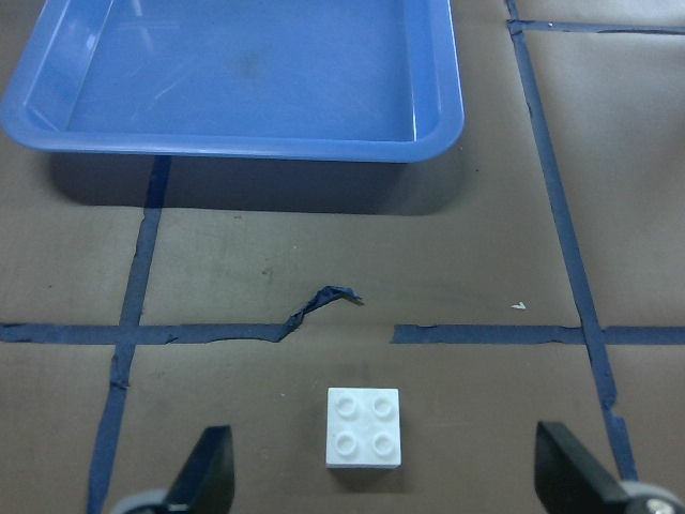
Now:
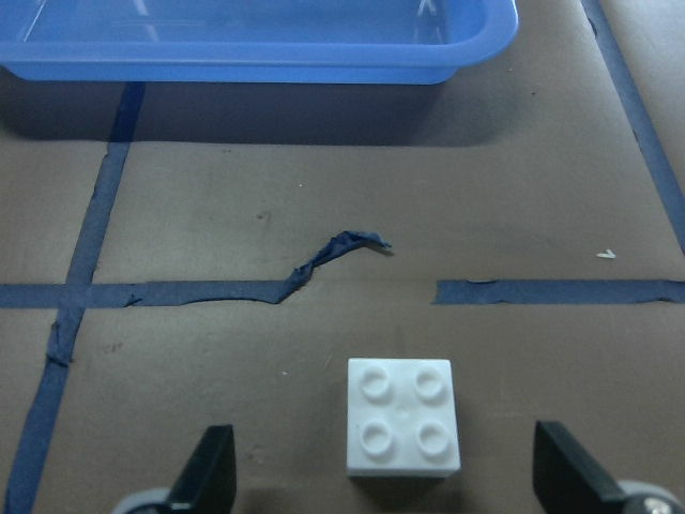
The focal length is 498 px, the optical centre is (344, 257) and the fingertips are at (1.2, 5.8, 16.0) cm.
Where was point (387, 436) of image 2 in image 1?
[353, 442]
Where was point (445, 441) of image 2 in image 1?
[391, 446]
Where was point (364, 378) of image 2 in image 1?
[338, 402]
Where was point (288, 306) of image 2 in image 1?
[285, 344]
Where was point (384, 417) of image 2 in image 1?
[352, 429]
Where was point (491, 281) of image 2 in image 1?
[434, 325]
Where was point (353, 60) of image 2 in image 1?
[336, 157]
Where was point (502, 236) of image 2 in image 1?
[444, 290]
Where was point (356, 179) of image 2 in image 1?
[337, 242]
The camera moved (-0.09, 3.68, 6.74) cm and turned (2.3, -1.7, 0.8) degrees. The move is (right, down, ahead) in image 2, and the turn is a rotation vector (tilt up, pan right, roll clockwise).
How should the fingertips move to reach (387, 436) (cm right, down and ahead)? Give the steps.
Match in image 1: (353, 442)
Lens distortion: small
Corrected for the turn = (353, 442) rotated by (-2.3, 1.7, -0.8) degrees = (371, 465)
Shift in y = 465 - 436 = 29 px
Pixels from centre = 465 - 257 = 208 px
Depth = (focal length × move down - pixels from centre × move ahead) / shift = (498 × 3.68 - 208 × 6.74) / 29 = (1832.64 - 1401.92) / 29 = 430.72 / 29 = 14.9 cm
Right of the camera = (x - centre x) × depth / focal length = (387 - 344) × 14.9 / 498 = 1.3 cm
Down from the camera = (y - centre y) × depth / focal length = (436 - 257) × 14.9 / 498 = 5.4 cm
Offset = (right, down, depth) - fingertips = (1.3, 5.4, 14.9) - (1.2, 5.8, 16.0) = (0.1, -0.4, -1.1) cm
Would closing now pinch that exact spot? yes
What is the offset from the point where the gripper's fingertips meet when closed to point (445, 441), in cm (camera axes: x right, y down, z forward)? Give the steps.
Match in image 1: (391, 446)
Lens distortion: small
Corrected for the turn = (391, 446) rotated by (-2.3, 1.7, -0.8) degrees = (410, 469)
Shift in x = 410 - 445 = -35 px
Pixels from centre = 410 - 344 = 66 px
Depth = (focal length × move right - pixels from centre × move ahead) / shift = (498 × (-0.09) - 66 × 6.74) / (-35) = (-44.82 - 444.84) / (-35) = -489.66 / (-35) = 14.0 cm
Right of the camera = (x - centre x) × depth / focal length = (445 - 344) × 14.0 / 498 = 2.8 cm
Down from the camera = (y - centre y) × depth / focal length = (441 - 257) × 14.0 / 498 = 5.2 cm
Offset = (right, down, depth) - fingertips = (2.8, 5.2, 14.0) - (1.2, 5.8, 16.0) = (1.6, -0.6, -2.0) cm
Would closing now pinch that exact spot? yes
